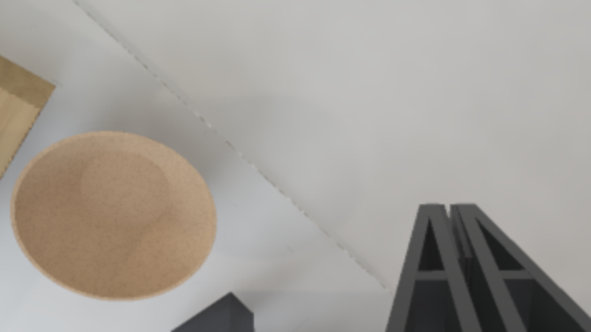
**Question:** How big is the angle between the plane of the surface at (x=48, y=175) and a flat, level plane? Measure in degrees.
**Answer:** 52

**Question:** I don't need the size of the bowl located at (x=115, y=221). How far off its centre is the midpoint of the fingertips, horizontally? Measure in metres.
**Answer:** 0.14

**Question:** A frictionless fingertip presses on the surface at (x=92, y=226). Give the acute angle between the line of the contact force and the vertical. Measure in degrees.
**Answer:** 46

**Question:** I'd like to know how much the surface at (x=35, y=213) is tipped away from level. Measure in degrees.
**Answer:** 54

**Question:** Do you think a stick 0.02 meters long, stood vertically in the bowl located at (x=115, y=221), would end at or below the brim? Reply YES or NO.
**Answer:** YES

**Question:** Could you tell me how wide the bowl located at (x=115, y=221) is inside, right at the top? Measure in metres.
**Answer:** 0.08

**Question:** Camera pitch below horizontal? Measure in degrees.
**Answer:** 62

